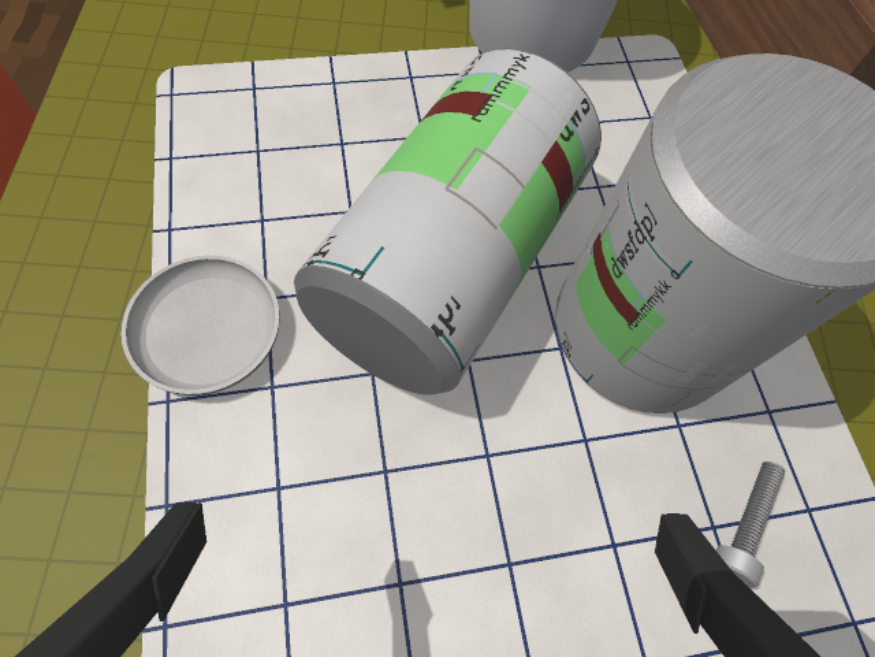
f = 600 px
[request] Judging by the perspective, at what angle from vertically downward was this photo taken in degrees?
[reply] 25
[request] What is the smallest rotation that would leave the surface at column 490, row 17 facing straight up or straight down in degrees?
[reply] 85
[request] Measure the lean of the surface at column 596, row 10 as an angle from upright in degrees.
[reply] 4
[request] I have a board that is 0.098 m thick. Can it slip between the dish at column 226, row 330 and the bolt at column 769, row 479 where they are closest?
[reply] Yes.
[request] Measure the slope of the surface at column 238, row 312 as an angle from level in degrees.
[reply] 0
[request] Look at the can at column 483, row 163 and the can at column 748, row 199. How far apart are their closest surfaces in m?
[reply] 0.013
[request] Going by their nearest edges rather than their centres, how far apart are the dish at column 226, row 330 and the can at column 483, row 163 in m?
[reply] 0.015
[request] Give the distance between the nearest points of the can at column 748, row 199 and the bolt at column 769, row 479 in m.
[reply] 0.029
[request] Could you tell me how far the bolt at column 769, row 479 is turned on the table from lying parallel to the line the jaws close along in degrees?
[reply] 59
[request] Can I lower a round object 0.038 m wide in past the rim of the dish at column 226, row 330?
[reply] Yes.
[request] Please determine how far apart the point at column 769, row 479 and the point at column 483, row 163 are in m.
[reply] 0.152
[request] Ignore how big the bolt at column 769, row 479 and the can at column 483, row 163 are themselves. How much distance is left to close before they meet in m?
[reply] 0.107
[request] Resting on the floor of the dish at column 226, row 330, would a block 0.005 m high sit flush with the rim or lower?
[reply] Yes.
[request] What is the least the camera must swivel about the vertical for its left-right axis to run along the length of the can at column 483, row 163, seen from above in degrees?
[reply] 59
